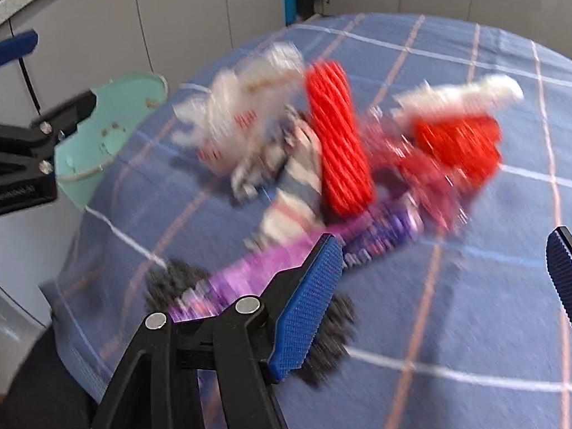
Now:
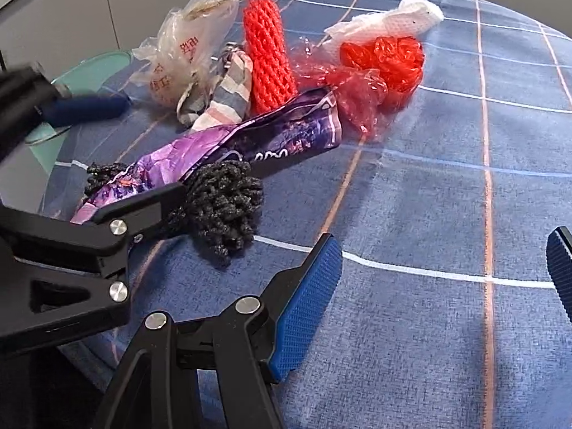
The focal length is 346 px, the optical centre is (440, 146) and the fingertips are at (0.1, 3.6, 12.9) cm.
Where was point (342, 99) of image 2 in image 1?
[422, 192]
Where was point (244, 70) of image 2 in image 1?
[312, 151]
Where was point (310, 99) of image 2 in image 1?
[391, 196]
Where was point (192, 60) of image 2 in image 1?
[249, 135]
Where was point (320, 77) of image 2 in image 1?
[395, 161]
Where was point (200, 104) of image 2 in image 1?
[258, 177]
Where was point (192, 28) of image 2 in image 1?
[250, 101]
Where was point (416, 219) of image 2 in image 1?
[500, 326]
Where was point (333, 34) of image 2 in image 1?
[405, 106]
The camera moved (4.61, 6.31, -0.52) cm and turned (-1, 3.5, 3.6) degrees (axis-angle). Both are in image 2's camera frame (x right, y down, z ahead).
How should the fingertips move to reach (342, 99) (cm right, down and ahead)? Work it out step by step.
In image 1: (422, 192)
Lens distortion: small
Without the rotation = (422, 192) rotated by (1, -3.5, -3.6) degrees = (404, 188)
Disparity in y = 188 - 99 = 89 px
Pixels from centre = 188 - 146 = 42 px
Depth = (focal length · move down - pixels from centre · move ahead) / disparity = (346 · 6.31 - 42 · (-0.52)) / 89 = (2183.26 - (-21.84)) / 89 = 2205.1 / 89 = 24.8 cm
Right of the camera ≈ -7.2 cm
Down from the camera ≈ -3.4 cm
Offset = (right, down, depth) - fingertips = (-7.2, -3.4, 24.8) - (0.1, 3.6, 12.9) = (-7.3, -7.0, 11.9) cm
Would the fingertips close on that exact spot? no
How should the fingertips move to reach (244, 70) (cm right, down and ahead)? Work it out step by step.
In image 1: (312, 151)
Lens distortion: too large to triangulate
Depth ≈ 22.5 cm
Right of the camera ≈ -14.6 cm
Down from the camera ≈ -5.7 cm
Offset = (right, down, depth) - fingertips = (-14.6, -5.7, 22.5) - (0.1, 3.6, 12.9) = (-14.7, -9.3, 9.6) cm
Would the fingertips close on that exact spot? no
